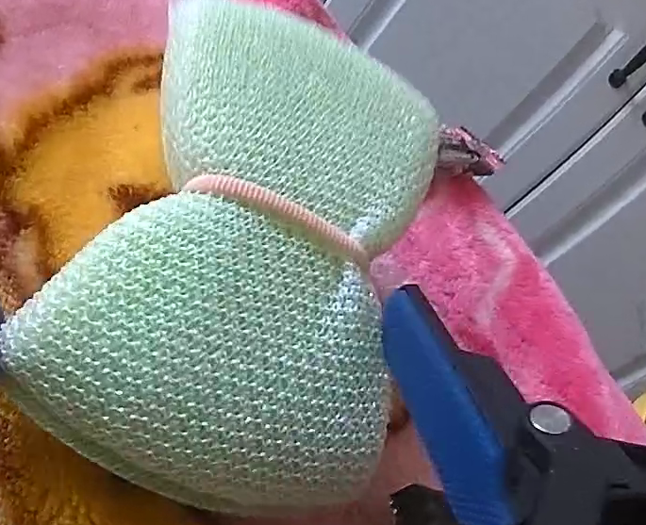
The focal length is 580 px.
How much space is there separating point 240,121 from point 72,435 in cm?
7.8

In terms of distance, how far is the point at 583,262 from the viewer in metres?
0.75

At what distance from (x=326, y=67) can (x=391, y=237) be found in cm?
4.9

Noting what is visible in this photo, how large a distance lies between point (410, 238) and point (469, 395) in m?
0.13

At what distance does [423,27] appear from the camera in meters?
0.72

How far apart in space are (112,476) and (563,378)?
0.18 meters

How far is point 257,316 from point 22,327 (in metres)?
0.04

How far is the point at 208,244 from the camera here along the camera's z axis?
0.11 m

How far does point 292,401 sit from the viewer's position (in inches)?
4.35

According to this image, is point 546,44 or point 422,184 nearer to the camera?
point 422,184

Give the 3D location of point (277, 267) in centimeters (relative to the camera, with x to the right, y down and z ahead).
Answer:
(-0.9, 0.1, 11.7)

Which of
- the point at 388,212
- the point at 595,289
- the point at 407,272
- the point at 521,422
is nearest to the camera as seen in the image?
the point at 521,422

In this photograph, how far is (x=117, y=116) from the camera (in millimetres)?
164

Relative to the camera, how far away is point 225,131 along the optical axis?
0.415ft

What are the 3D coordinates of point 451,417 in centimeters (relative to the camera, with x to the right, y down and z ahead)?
(2.2, 2.6, 9.4)

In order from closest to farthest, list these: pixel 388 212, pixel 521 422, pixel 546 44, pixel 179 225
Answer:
pixel 521 422 < pixel 179 225 < pixel 388 212 < pixel 546 44

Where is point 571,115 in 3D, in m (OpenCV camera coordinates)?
(0.320, -0.167, 0.671)

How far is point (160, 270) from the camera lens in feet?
0.35

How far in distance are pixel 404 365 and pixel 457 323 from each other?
0.10 metres

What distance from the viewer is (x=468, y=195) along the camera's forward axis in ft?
0.81

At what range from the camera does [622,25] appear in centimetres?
57.9

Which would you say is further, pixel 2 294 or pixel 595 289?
pixel 595 289
